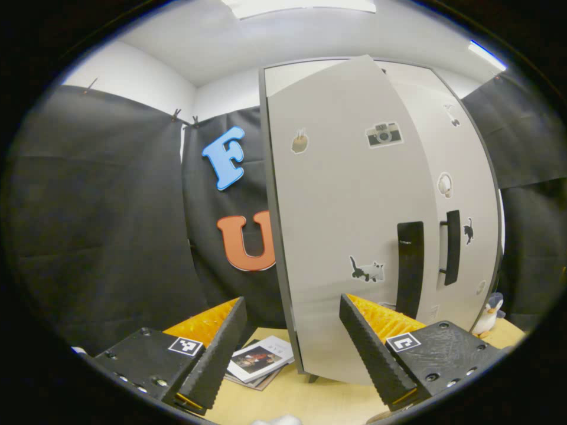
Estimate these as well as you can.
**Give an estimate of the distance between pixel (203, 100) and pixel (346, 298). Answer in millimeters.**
It's about 1891 millimeters.

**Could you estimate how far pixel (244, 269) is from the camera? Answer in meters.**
I'd estimate 0.899 meters.

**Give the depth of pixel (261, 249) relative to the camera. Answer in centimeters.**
Around 89.5 centimeters.

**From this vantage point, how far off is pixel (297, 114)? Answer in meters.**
Estimated at 0.309 meters.

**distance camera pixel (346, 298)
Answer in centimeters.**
The depth is 13.1 centimeters.

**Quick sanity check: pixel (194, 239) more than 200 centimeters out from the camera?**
no

